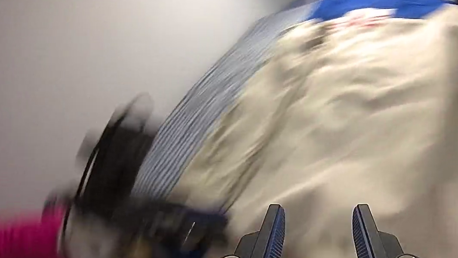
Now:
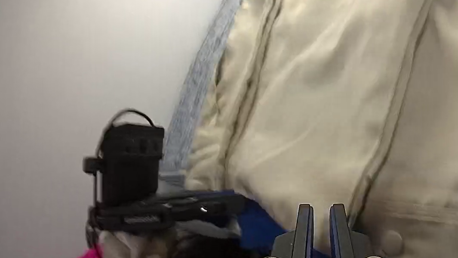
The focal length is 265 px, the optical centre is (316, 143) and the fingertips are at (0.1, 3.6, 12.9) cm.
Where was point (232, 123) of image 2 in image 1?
[230, 183]
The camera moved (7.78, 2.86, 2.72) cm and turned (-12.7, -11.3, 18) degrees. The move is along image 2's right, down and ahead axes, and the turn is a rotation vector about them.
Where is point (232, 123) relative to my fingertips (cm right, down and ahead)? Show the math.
Match in image 1: (230, 183)
Lens distortion: small
Corrected for the turn = (230, 183) rotated by (12.7, 11.3, -18) degrees = (292, 140)
Shift in x = 292 - 232 = 60 px
Pixels from centre = 292 - 316 = -24 px
Depth = (focal length * move right - pixels from centre * move ahead) / shift = (265 * 7.78 - (-24) * 2.72) / 60 = (2061.7 - (-65.28)) / 60 = 2126.98 / 60 = 35.4 cm
Right of the camera ~ -11.7 cm
Down from the camera ~ -2.8 cm
Offset = (right, down, depth) - fingertips = (-11.7, -2.8, 35.4) - (0.1, 3.6, 12.9) = (-11.8, -6.4, 22.5) cm
Would closing now pinch that exact spot? no
